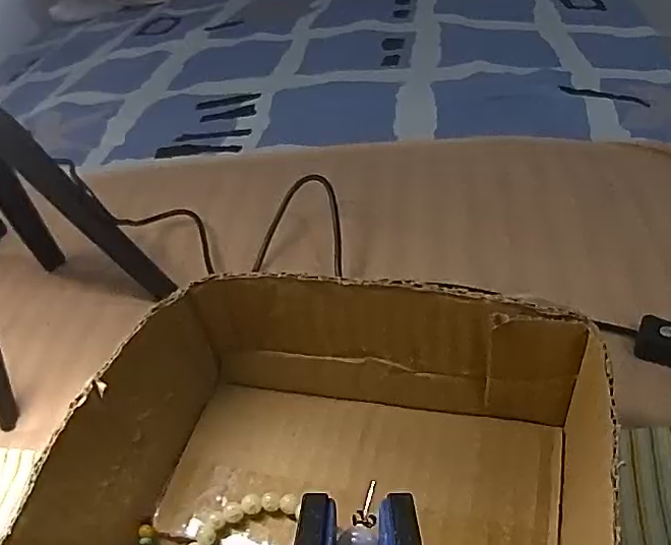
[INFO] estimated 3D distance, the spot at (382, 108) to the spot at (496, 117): 4 inches.
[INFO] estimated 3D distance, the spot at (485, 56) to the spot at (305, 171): 11 inches.
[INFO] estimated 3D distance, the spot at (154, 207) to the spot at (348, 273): 6 inches.
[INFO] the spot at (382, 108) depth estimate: 20 inches.
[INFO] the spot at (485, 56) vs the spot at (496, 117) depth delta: 4 inches.
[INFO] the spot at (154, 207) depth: 17 inches.
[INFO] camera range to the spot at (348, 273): 13 inches.
